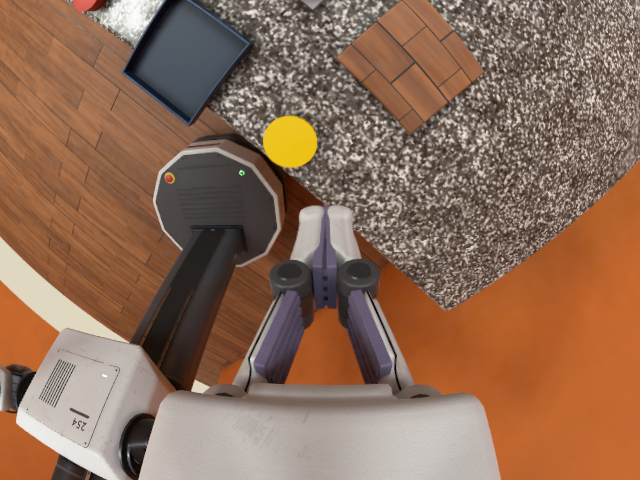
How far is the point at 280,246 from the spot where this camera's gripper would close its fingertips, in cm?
140.0

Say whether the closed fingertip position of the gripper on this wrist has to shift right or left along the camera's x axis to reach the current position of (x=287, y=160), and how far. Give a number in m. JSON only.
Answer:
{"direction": "left", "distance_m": 0.054}

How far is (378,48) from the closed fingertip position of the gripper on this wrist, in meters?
0.342

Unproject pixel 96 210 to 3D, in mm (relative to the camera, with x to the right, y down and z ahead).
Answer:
(-1362, -180, 1431)

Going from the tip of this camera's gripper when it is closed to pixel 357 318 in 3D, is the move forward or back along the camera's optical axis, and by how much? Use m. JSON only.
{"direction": "back", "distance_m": 0.049}

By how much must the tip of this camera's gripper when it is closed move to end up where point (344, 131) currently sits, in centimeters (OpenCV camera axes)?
(3.4, -16.6, 29.0)

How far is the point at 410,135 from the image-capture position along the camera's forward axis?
423 mm

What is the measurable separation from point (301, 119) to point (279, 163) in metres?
0.080

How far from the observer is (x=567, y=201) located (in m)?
0.461

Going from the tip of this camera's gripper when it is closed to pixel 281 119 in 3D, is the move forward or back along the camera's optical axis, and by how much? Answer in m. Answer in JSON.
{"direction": "forward", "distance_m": 0.275}

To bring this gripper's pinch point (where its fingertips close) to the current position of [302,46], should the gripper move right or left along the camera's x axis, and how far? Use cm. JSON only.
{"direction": "left", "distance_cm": 2.8}

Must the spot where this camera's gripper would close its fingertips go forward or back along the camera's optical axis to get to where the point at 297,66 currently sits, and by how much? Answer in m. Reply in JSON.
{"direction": "forward", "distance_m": 0.234}

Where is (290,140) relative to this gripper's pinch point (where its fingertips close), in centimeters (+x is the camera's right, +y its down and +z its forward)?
(-4.8, -15.3, 29.4)

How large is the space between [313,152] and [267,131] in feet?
0.257

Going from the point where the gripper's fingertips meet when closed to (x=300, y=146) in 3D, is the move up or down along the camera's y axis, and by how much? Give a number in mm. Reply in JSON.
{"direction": "up", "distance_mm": 145}

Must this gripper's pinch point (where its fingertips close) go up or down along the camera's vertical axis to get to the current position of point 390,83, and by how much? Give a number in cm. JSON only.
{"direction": "up", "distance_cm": 22.2}

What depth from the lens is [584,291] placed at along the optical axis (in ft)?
2.098

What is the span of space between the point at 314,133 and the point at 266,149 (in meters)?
0.080

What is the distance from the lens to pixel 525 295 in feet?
2.690

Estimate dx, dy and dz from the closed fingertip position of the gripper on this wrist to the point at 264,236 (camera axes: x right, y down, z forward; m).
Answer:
(-0.227, -0.015, 1.037)
